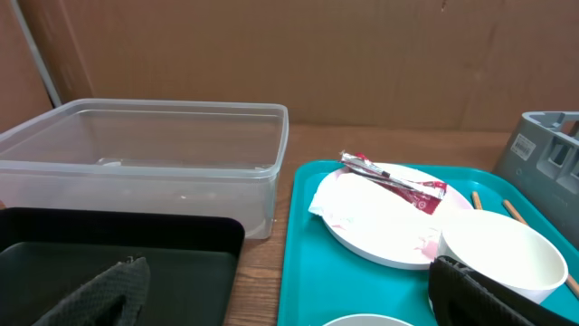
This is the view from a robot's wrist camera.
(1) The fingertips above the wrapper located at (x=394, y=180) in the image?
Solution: no
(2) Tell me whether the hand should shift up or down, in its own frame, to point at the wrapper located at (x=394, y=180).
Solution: down
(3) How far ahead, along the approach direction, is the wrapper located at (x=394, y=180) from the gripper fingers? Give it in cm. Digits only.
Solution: 26.2
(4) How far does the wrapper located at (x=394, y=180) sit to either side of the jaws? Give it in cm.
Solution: right 13.5
